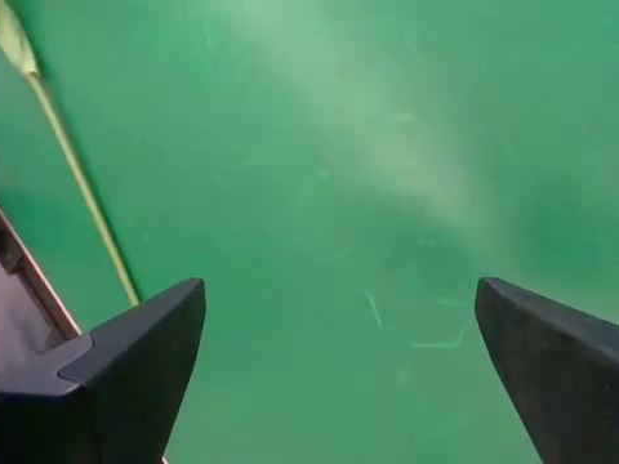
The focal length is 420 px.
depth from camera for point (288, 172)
202 mm.
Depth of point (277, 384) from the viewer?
221 mm.
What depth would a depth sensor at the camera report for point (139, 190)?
244 mm.
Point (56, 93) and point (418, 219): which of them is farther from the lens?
Point (56, 93).
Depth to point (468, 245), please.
172 mm.
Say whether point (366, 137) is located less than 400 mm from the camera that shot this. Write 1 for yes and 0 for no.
1
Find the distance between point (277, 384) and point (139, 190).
136 mm.
